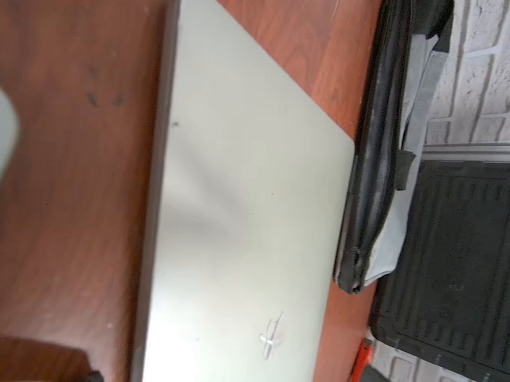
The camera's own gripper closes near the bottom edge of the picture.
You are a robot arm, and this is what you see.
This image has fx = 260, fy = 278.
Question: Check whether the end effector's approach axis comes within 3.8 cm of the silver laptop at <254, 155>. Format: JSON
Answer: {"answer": false}

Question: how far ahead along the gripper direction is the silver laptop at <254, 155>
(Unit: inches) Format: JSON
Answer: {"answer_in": 3.0}

